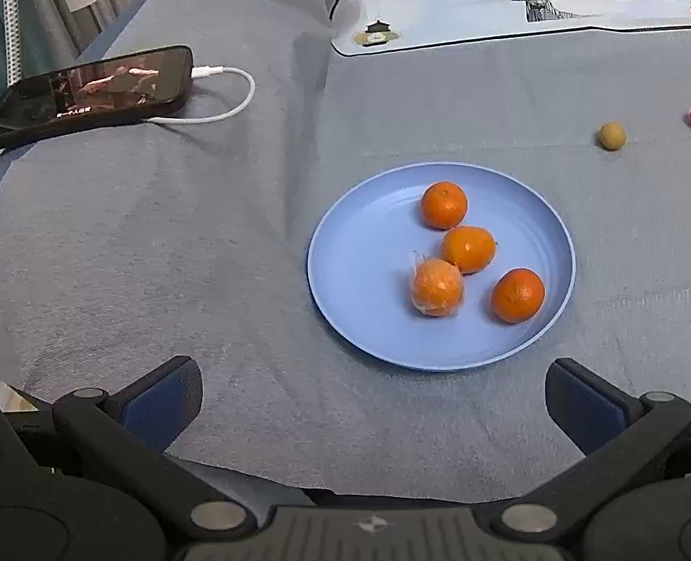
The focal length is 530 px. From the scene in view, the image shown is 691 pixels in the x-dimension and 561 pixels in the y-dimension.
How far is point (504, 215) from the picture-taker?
1.374 feet

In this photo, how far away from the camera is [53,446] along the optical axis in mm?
88

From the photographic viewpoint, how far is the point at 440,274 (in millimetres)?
360

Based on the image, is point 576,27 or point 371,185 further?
point 576,27

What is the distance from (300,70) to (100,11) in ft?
1.74

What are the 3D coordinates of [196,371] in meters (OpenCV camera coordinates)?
(-0.042, 0.026, 0.144)

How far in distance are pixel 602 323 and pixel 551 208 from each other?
3.93 inches

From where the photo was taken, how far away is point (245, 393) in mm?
294

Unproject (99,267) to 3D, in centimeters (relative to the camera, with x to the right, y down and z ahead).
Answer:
(-13.4, -0.5, 26.7)

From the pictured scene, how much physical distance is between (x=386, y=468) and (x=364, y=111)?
1.242 ft

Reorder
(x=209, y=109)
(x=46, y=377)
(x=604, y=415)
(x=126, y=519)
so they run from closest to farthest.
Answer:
(x=126, y=519), (x=604, y=415), (x=46, y=377), (x=209, y=109)

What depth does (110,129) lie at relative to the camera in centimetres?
31.9

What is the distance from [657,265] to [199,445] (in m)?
0.36

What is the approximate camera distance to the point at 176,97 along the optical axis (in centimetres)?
32.3

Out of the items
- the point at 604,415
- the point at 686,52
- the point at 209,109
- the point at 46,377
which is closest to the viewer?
the point at 604,415

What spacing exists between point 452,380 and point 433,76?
38.0cm

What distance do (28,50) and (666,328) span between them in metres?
0.96

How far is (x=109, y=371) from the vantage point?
24.9 cm

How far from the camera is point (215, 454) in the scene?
0.869 ft

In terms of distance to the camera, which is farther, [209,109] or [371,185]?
[371,185]

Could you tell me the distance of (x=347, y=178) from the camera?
48.3 cm

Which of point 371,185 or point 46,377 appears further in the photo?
point 371,185

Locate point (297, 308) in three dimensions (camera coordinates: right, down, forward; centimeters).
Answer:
(-3.3, 2.0, 36.8)
